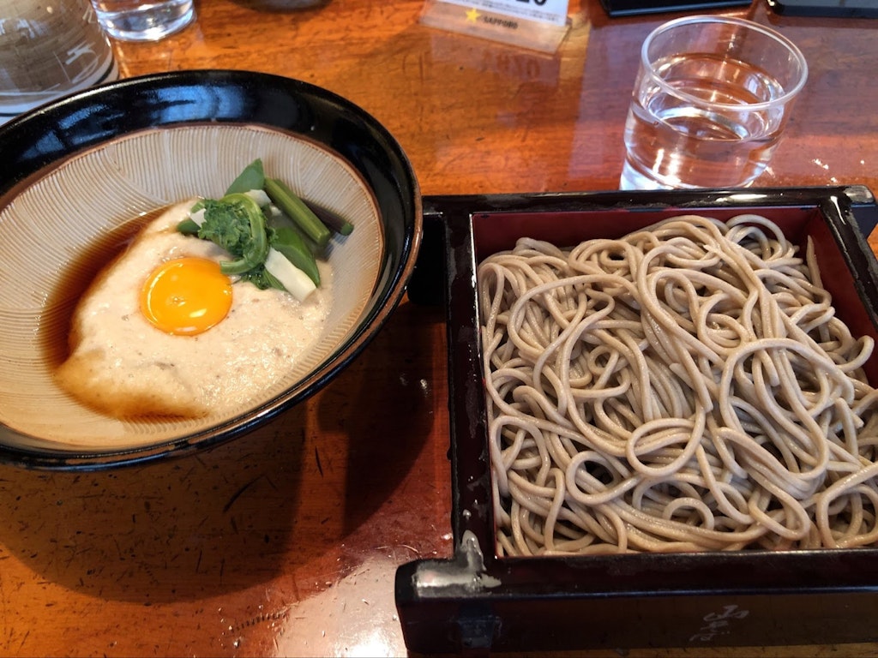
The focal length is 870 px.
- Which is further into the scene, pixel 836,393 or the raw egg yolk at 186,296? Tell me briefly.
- The raw egg yolk at 186,296.
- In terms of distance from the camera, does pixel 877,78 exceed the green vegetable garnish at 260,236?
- yes
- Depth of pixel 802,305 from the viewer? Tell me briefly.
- Roughly 32.4 cm from the viewpoint.
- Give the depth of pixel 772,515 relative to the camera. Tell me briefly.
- 28.4 cm from the camera.
